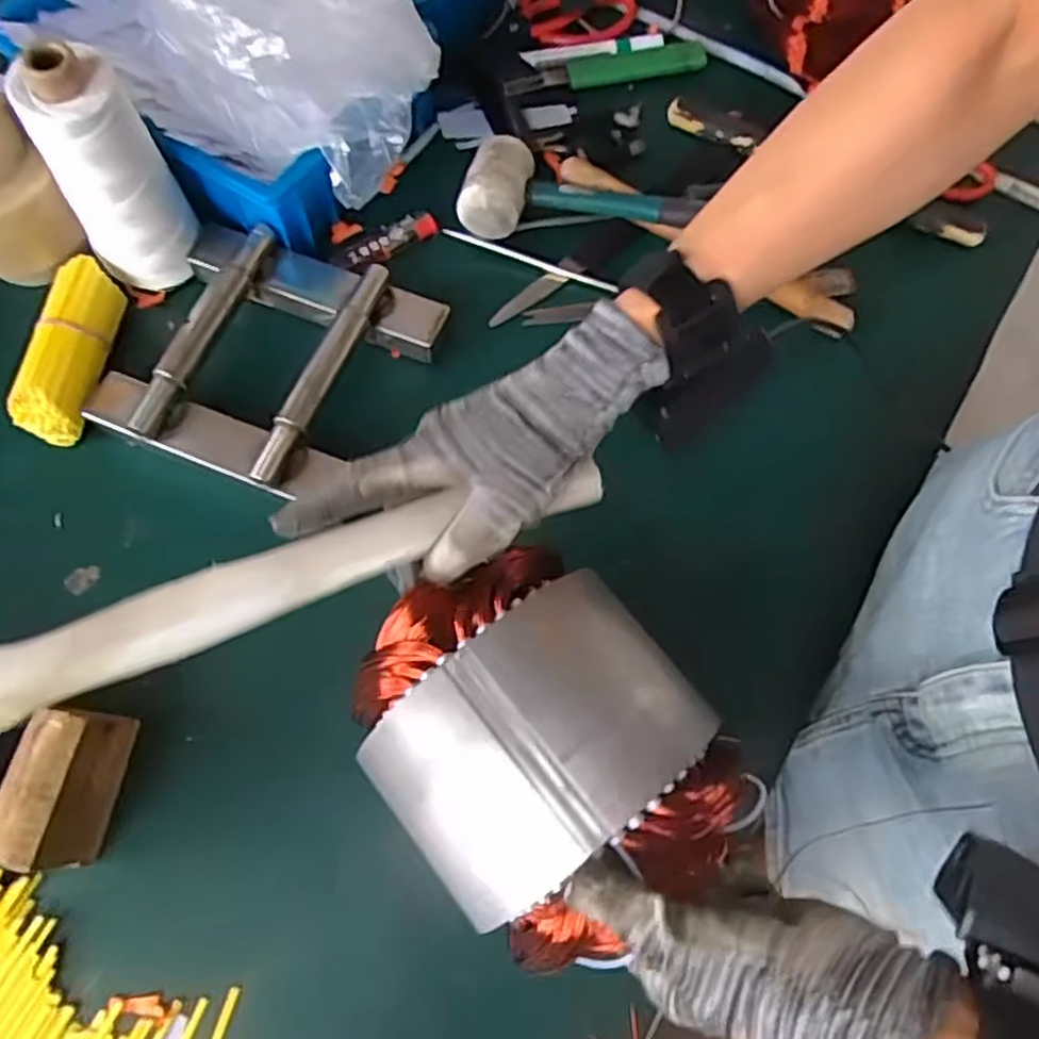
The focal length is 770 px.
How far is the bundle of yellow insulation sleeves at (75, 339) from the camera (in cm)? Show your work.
Opposite edges: (95, 258), (32, 436)
Physical size ≈ 13.2 cm
Apparent size = sqrt((95 - 32)^2 + (436 - 258)^2) = 189 px
Distance = focal length * physical size / apparent size = 770 * 13.2 / 189 = 53.8 cm
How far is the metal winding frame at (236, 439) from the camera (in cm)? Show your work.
Opposite edges: (384, 268), (254, 486)
Physical size ≈ 17.8 cm
Apparent size = sqrt((384 - 254)^2 + (486 - 268)^2) = 254 px
Distance = focal length * physical size / apparent size = 770 * 17.8 / 254 = 54.0 cm
